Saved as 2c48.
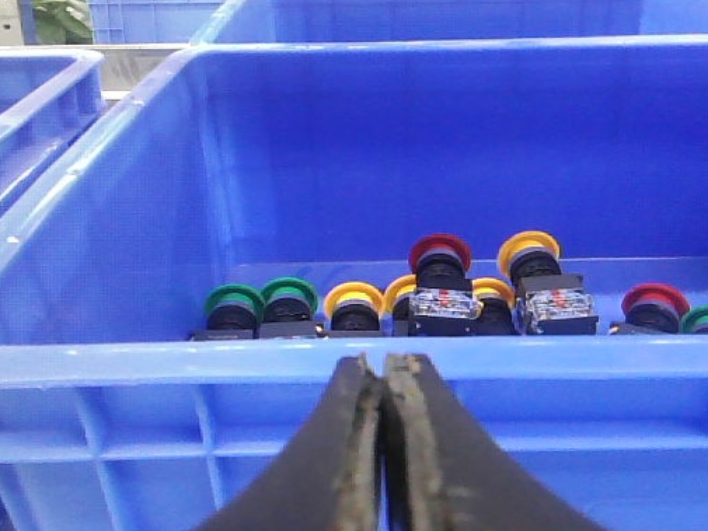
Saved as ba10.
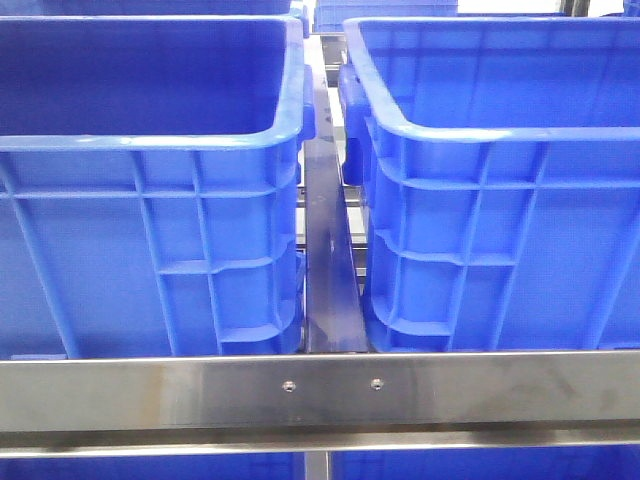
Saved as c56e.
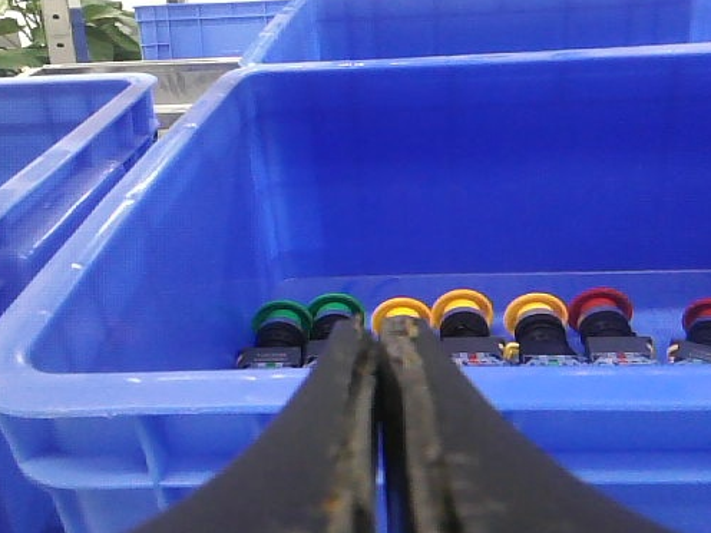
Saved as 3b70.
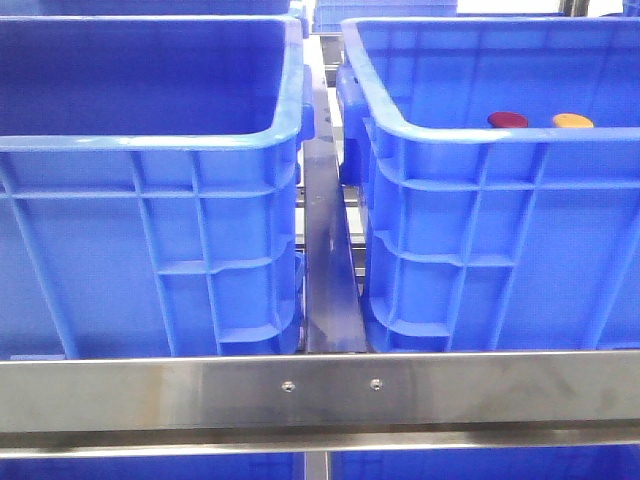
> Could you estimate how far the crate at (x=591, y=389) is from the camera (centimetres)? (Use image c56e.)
Around 16.9 centimetres
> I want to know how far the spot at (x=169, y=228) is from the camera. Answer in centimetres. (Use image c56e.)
Around 31.5 centimetres
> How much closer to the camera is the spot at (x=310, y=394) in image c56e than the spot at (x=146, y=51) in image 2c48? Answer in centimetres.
95.8 centimetres
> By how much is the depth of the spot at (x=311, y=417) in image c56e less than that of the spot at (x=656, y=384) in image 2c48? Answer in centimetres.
8.6 centimetres
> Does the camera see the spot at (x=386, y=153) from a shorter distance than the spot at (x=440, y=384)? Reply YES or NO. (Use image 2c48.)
NO
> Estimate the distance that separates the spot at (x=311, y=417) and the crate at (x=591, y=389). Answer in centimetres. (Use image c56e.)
Around 10.3 centimetres
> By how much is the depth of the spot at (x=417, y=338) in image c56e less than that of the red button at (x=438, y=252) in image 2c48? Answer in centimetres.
30.1 centimetres
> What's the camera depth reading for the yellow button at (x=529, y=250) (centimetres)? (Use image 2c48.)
Around 41.2 centimetres
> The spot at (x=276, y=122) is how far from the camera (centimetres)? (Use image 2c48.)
Around 45.5 centimetres
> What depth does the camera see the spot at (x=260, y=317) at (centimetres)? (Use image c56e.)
Around 43.6 centimetres
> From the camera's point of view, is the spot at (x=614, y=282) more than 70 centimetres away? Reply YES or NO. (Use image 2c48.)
NO
